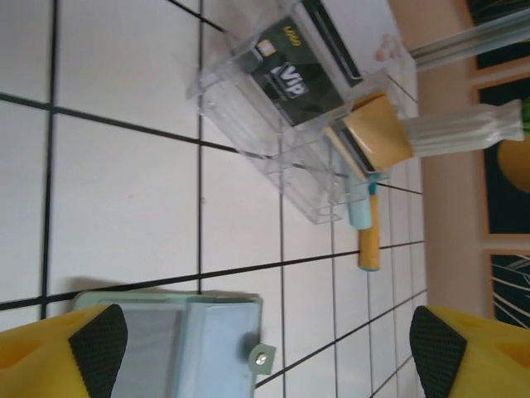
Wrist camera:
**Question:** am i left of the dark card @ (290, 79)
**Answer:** Yes

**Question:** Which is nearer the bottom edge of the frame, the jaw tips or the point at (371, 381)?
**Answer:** The point at (371, 381)

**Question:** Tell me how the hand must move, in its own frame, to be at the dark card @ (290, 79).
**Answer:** Right 1.8 centimeters, then up 4.4 centimeters, then forward 20.1 centimeters

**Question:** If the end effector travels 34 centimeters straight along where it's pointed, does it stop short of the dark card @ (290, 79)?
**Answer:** No

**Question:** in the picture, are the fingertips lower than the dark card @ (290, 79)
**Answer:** Yes

